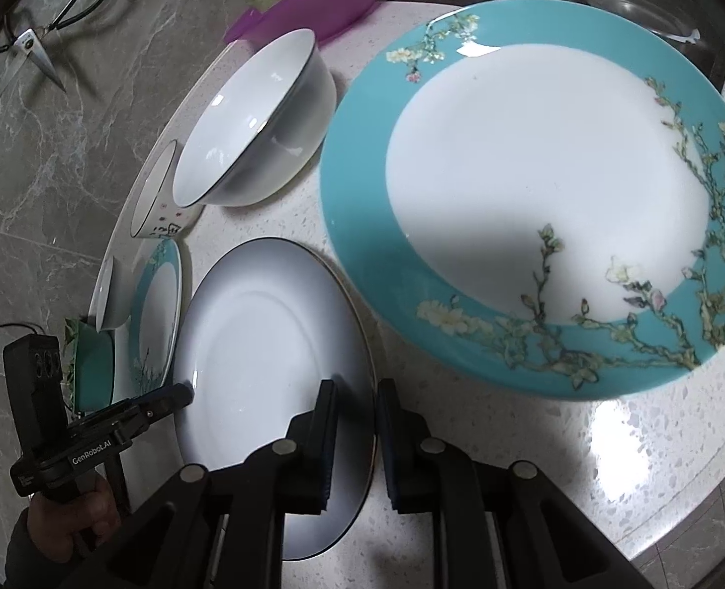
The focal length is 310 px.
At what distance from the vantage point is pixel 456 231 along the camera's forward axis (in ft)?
0.417

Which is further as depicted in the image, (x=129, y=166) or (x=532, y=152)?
(x=129, y=166)

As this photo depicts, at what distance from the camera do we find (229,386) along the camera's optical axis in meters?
0.174

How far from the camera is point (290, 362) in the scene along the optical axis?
0.493 ft

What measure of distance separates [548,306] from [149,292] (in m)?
0.433

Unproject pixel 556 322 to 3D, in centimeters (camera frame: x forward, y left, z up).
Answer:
(9.7, -7.2, -1.0)

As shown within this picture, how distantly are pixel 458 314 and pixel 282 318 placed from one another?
0.303 ft

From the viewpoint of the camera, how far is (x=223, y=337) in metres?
0.187

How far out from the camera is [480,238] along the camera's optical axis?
0.394ft

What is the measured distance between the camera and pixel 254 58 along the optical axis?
9.14 inches

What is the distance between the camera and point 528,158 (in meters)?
0.115

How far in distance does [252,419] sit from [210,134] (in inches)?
10.53

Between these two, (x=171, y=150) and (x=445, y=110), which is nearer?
(x=445, y=110)

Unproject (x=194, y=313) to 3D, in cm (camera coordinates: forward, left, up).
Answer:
(20.8, 12.8, -1.4)

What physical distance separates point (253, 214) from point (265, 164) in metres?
0.056

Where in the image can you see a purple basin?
(313, 1)

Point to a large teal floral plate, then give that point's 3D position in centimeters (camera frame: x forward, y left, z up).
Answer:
(542, 200), at (10.8, -7.6, 4.0)

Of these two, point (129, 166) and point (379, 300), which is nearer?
point (379, 300)

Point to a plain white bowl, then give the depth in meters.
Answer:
(254, 120), 0.267 meters

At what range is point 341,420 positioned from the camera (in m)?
0.119
